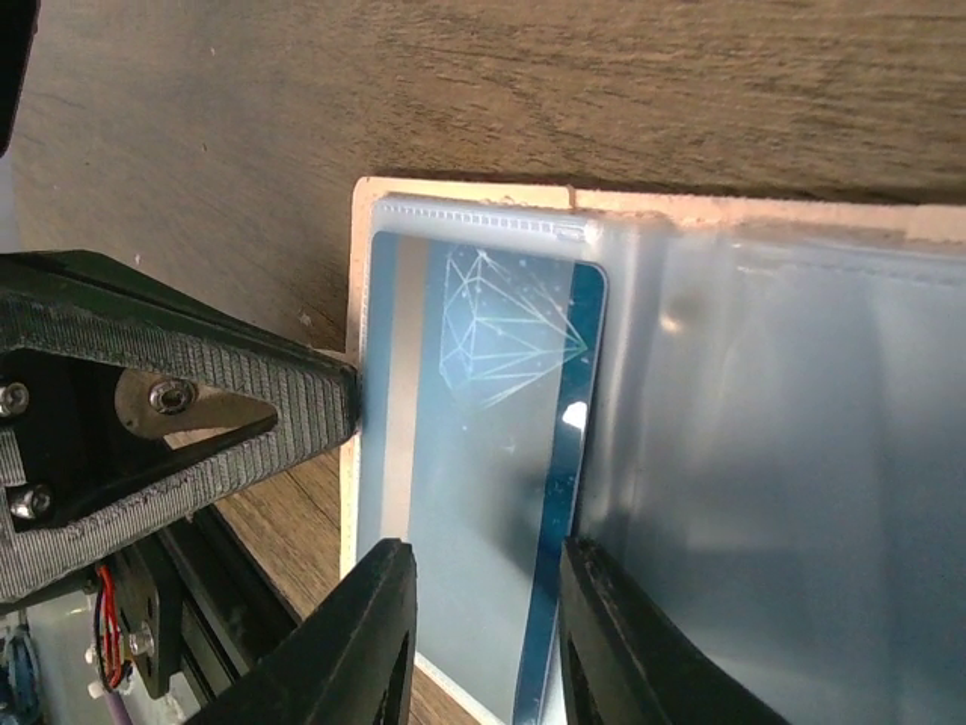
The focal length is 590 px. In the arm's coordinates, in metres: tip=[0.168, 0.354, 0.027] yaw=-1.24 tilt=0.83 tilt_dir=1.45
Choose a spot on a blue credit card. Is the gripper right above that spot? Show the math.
Blue credit card: pixel (483, 453)
Going straight down, the gripper lands at: (523, 559)
Gap right in the image ≈ -0.009 m
Gap up in the image ≈ 0.018 m
Image right, in the arm's axes = (cos(yaw), sin(yaw)) = (cos(-1.24), sin(-1.24)) = (0.325, -0.946)
Image up, in the arm's axes = (-sin(yaw), cos(yaw)) = (0.946, 0.325)
Move = gap right × image right + gap up × image up = -0.009 × (0.325, -0.946) + 0.018 × (0.946, 0.325) = (0.014, 0.014) m
Goal = tip + move = (0.168, 0.354) + (0.014, 0.014) = (0.182, 0.368) m
Length of the move = √(0.014² + 0.014²) = 0.01980 m
Lined up (within 0.02 m)? 0.01980 < 0.02, so yes
